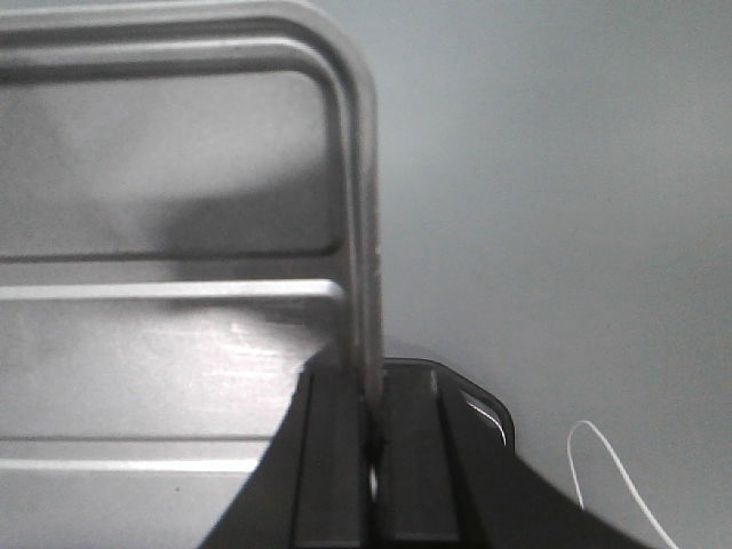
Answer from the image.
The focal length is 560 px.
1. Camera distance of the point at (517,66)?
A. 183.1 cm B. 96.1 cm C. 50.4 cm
B. 96.1 cm
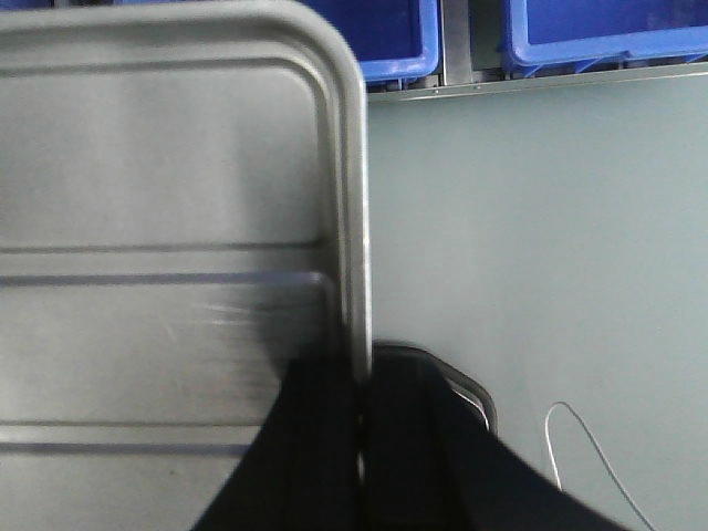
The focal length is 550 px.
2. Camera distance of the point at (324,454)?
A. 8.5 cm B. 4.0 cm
A. 8.5 cm
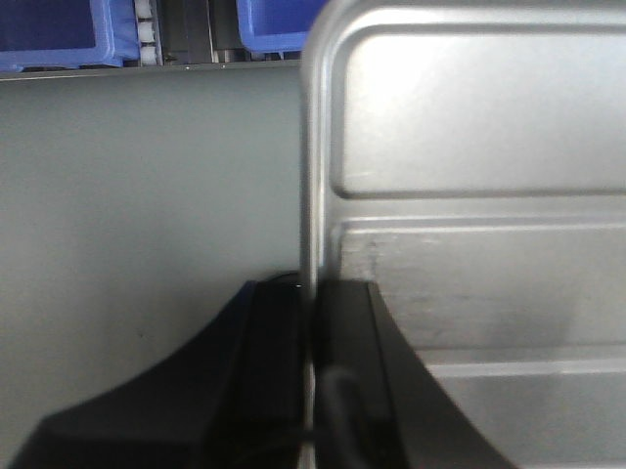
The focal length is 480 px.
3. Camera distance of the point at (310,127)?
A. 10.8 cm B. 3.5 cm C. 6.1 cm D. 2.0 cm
A. 10.8 cm
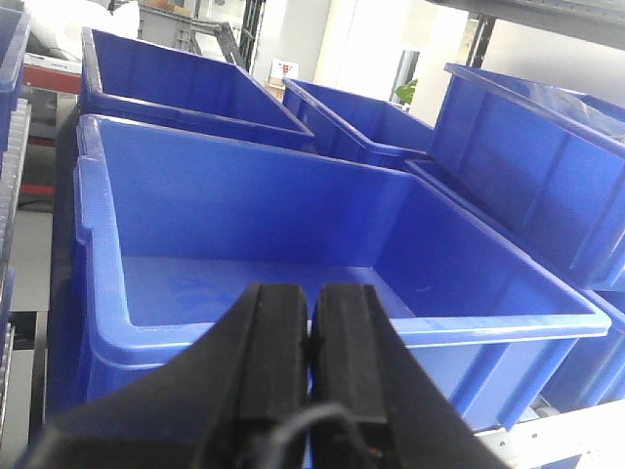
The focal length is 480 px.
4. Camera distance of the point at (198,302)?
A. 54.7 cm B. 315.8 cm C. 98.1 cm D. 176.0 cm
A. 54.7 cm
